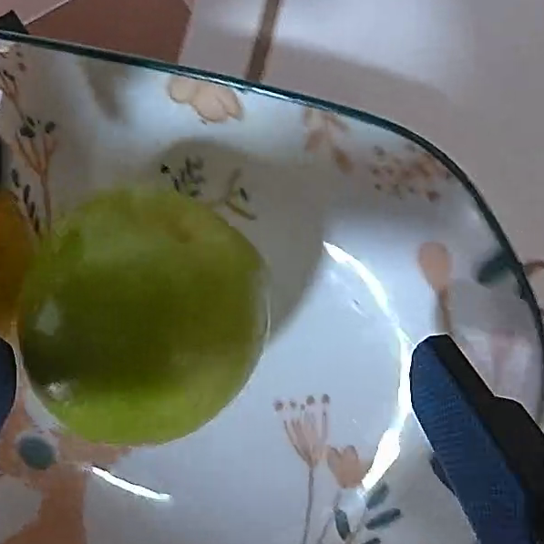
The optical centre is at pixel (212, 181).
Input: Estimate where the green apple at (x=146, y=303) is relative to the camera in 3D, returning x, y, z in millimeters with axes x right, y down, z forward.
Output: -12, 22, 104
